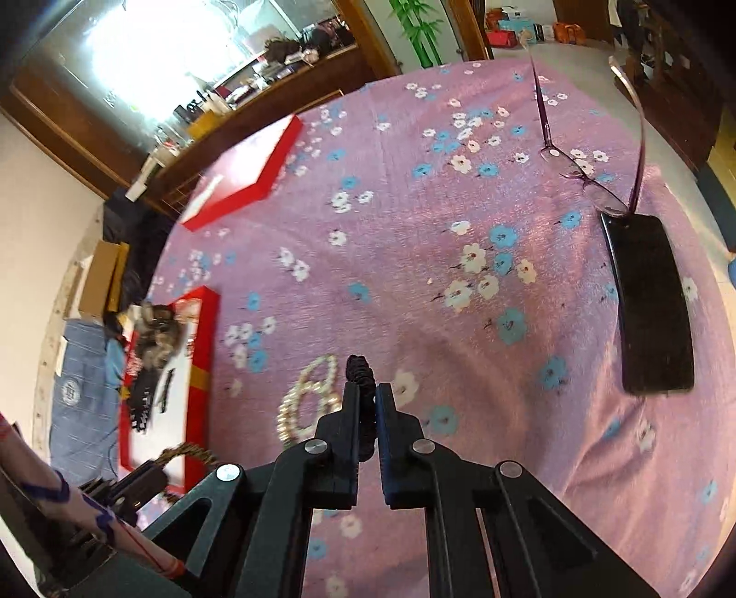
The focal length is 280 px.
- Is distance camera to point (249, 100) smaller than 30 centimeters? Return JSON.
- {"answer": false}
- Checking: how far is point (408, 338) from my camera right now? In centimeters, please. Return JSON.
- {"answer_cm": 22.0}
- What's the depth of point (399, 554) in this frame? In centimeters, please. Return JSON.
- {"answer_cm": 15.3}
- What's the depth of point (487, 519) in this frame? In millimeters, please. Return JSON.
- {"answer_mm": 60}
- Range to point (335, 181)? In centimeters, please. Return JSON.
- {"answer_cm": 34.7}
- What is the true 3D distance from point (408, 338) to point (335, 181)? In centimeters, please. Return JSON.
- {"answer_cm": 24.8}
